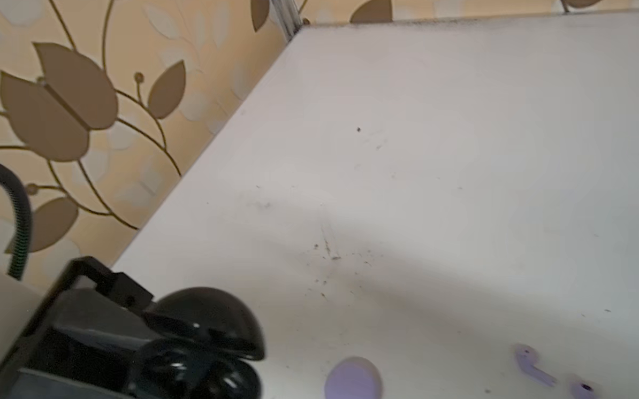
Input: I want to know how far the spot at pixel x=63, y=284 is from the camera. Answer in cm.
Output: Roughly 17.9 centimetres from the viewpoint.
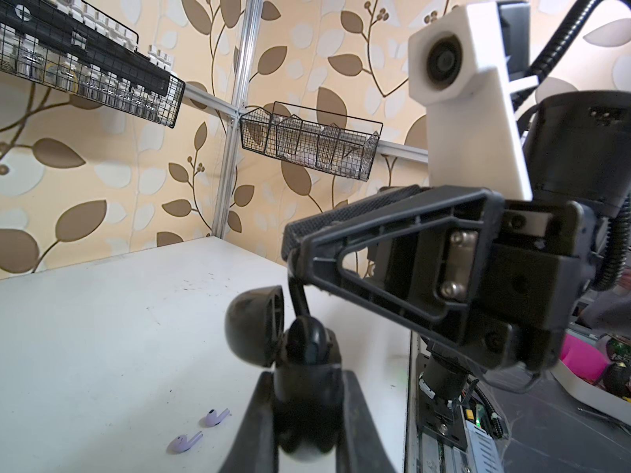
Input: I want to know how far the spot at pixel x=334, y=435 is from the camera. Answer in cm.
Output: Roughly 7.0 centimetres from the viewpoint.
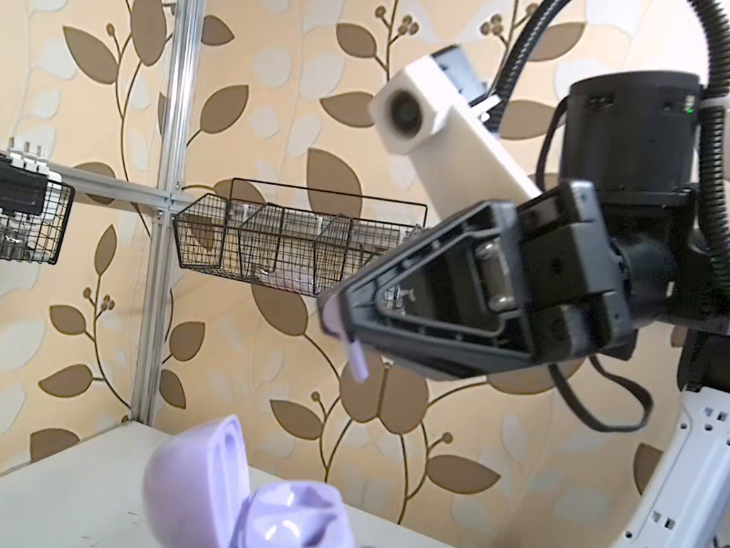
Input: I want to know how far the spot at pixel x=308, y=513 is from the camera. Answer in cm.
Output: Roughly 8.1 centimetres from the viewpoint.
